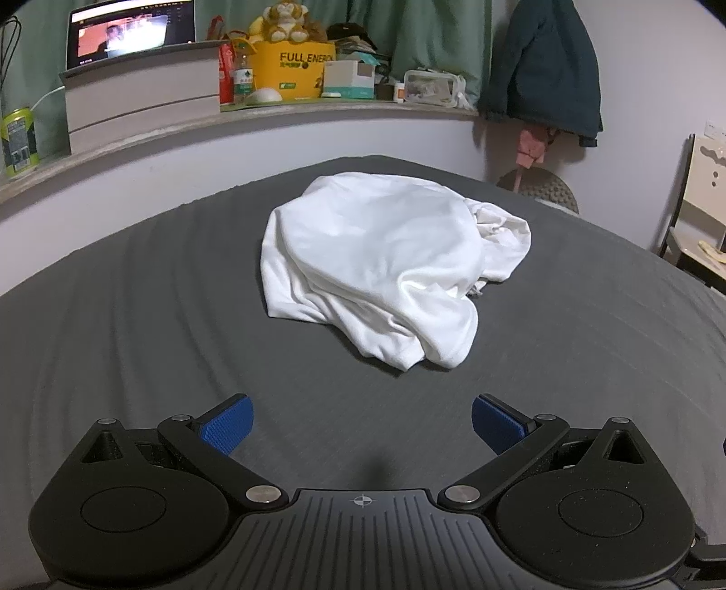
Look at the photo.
**Question:** distance from point 533,508 to point 415,322 (centimeters)? Roughly is fine. Tell me briefly.
**Answer:** Roughly 26 centimetres in a straight line.

**Question:** what is distance between point 571,154 and point 490,91
Measure in centimeters. Roughly is fine. Answer in a sentence.
**Answer:** I'd say 59 centimetres.

**Question:** Which is further off, point 533,508 or point 498,40? Tell me briefly.
**Answer:** Probably point 498,40.

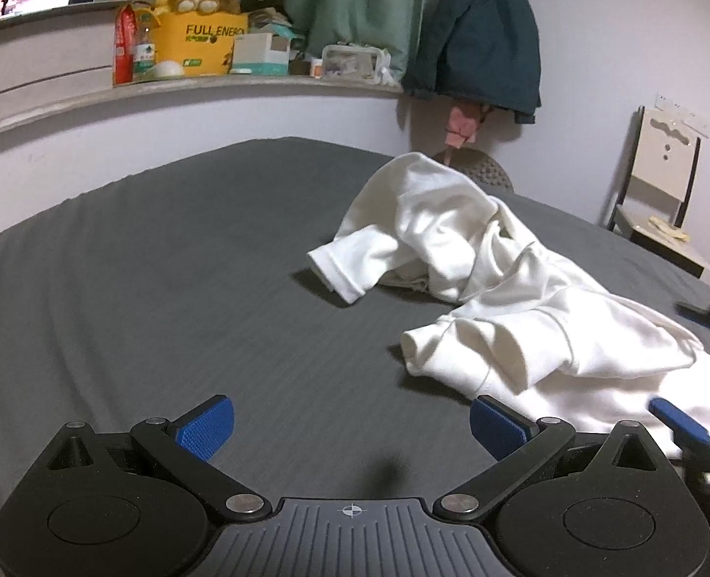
**Question:** distance from point 461,29 to point 594,567 (centimeters)? Roughly is fine. Tell me briefly.
**Answer:** Roughly 152 centimetres in a straight line.

**Question:** what is distance between point 523,125 and point 525,475
Measure in centimeters. Roughly is fine. Answer in a sentence.
**Answer:** I'd say 183 centimetres.

**Question:** Which is further off, point 505,159 or point 549,397? Tell me briefly.
**Answer:** Probably point 505,159.

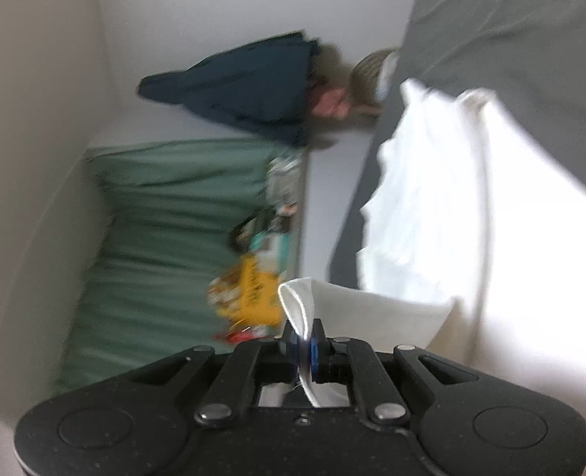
**Question:** distance from point 254,277 to point 207,333 (centimeters)? Roughly is fine. Tell me briefly.
**Answer:** Roughly 45 centimetres in a straight line.

**Question:** what is distance between point 125,340 and point 470,112
Measure in centimeters. Roughly is fine. Answer in a sentence.
**Answer:** I'd say 182 centimetres.

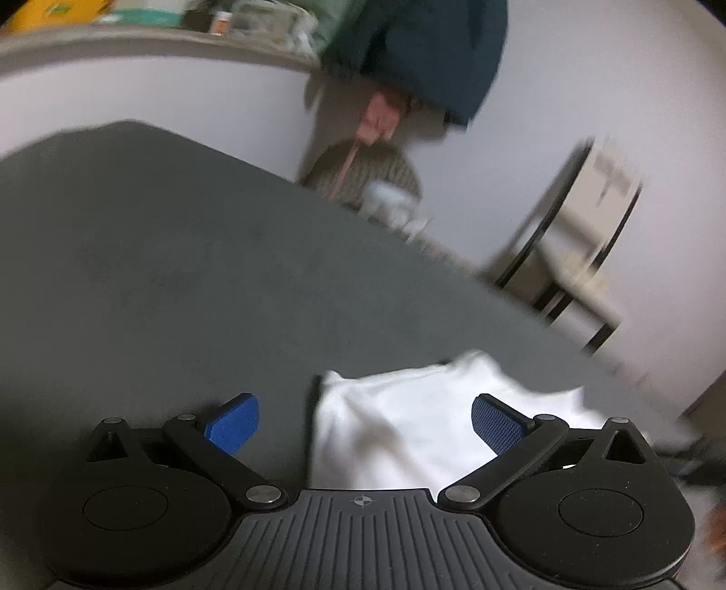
**Question:** distance from point 603,387 to point 129,120 (centimeters)? Roughly is fine. Tell me briefly.
**Answer:** Roughly 75 centimetres in a straight line.

**Question:** what is distance between point 472,72 and point 150,169
Measure in centimeters. Roughly is fine. Answer in a sentence.
**Answer:** I'd say 102 centimetres.

